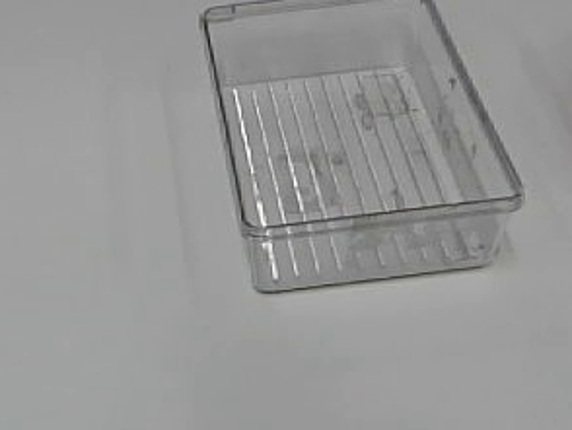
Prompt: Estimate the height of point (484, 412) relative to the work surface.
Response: ~0.0 cm

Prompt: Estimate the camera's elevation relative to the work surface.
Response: ~35.7 cm

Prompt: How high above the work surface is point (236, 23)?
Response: ~3.9 cm

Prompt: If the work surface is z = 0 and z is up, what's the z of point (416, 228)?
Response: ~3.2 cm

